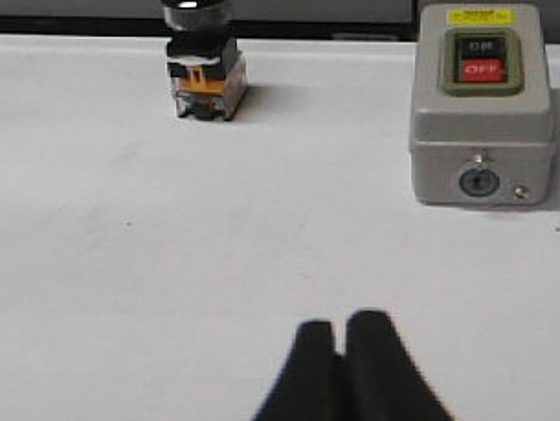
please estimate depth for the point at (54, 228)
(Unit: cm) 40.2 centimeters
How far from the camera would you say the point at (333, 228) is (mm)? 384 millimeters
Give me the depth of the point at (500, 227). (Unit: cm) 37.3 centimeters
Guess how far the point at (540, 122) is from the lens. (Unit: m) 0.351 meters
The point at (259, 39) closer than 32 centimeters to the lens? no
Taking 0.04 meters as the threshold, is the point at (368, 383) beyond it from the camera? yes
